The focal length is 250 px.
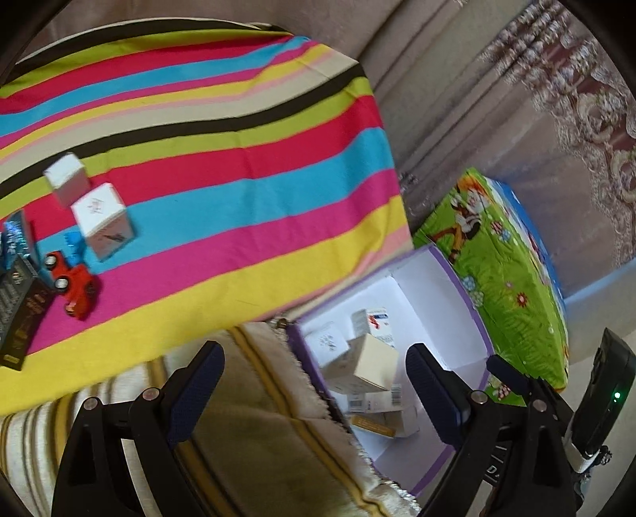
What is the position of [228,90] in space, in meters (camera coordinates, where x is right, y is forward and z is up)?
(-0.159, 0.341, 0.341)

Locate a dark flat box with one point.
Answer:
[20,313]

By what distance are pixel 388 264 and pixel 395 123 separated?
0.74 m

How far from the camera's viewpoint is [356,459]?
0.403ft

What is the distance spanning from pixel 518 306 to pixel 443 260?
1.130ft

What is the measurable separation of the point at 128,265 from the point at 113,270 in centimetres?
1.5

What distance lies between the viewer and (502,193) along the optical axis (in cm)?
68.1

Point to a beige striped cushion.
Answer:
[254, 433]

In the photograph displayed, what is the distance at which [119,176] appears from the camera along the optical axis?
0.621 feet

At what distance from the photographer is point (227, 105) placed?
1.065 feet

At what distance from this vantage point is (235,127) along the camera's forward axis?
0.999 ft

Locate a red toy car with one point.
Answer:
(75,288)

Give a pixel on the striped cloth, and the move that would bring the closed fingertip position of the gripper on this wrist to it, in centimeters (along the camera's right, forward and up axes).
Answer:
(223, 151), offset (-11.6, 14.0, 19.3)

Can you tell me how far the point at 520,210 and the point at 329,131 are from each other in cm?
95.3

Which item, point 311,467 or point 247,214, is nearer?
point 311,467

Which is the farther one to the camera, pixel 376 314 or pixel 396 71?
pixel 396 71

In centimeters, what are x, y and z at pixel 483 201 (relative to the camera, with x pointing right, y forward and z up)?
(42.7, 48.5, 18.1)

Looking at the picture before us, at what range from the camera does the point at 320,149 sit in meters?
0.31

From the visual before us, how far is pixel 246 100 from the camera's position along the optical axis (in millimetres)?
340

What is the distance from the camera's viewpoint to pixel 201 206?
22.2 cm
